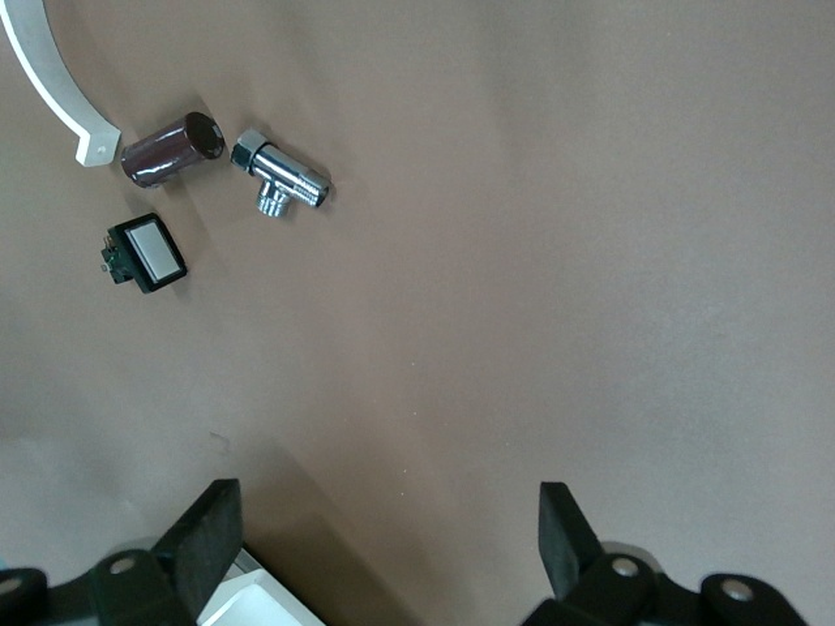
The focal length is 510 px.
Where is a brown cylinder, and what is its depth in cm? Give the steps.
Position in the image: (172, 148)
Edge pixels: (124, 171), (219, 128)
Size in the image = sqrt((219 - 124)**2 + (171 - 128)**2) = 104 px
Physical size ~ 6.7 cm
Depth = focal length * physical size / size in the image = 510 * 6.7 / 104 = 32.9 cm
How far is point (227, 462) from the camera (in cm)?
46.6
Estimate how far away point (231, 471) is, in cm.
47.0
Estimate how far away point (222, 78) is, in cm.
30.2
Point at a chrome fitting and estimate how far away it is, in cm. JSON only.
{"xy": [281, 171], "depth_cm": 29.8}
